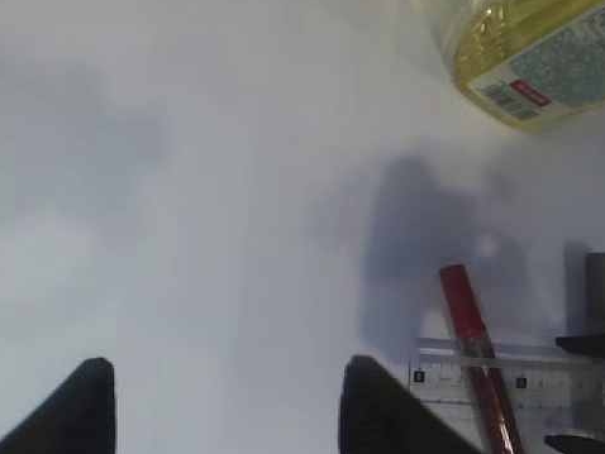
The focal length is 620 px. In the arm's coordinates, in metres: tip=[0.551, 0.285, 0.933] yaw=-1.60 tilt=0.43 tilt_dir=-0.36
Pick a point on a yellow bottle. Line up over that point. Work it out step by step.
Yellow bottle: at (539, 53)
Going straight down, the gripper lands at: (172, 319)
Offset right in the picture ≈ 0.140 m
Offset up in the picture ≈ 0.109 m
Picture right, in the arm's axes = (cos(yaw), sin(yaw)) = (cos(-1.60), sin(-1.60)) = (-0.029, -1.000)
Picture up, in the arm's axes = (-sin(yaw), cos(yaw)) = (1.000, -0.029)
Move = offset right × picture right + offset up × picture up = 0.140 × (-0.029, -1.000) + 0.109 × (1.000, -0.029) = (0.105, -0.143) m
New position = tip + move = (0.551, 0.285) + (0.105, -0.143) = (0.656, 0.142) m
Distance to move = √(0.105² + (-0.143)²) = 0.177 m
Lined up already (within 0.02 m)? 0.177 ≥ 0.02, so no
